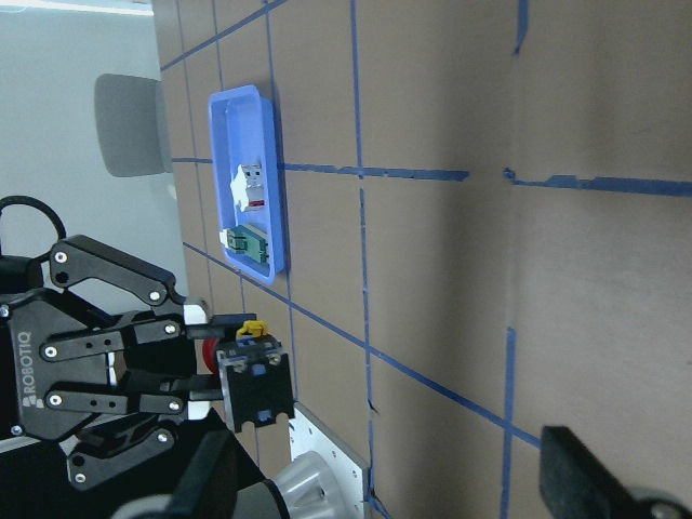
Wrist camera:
Q: I'm trying to tell which is farther from the camera, the surface at (490,281) or the surface at (638,482).
A: The surface at (490,281) is more distant.
Q: please estimate depth for the surface at (353,281)
Measure in cm.
A: Roughly 68.0 centimetres from the viewpoint.
Q: Any idea how far the surface at (117,80) is from the surface at (63,442), in cm?
A: Around 190.2 centimetres.
Q: What's the depth to the surface at (329,400), in cm?
A: That's 80.6 centimetres.
Q: How much farther from the viewer is the surface at (238,297) than the surface at (63,442), in cm?
A: 84.4 centimetres more distance.
Q: Is the surface at (117,80) in excess of 80 centimetres from the lens? Reply YES or NO.
A: YES
Q: What is the true 3D distance from the surface at (238,297) to the surface at (638,482), in cm?
A: Roughly 86.9 centimetres.
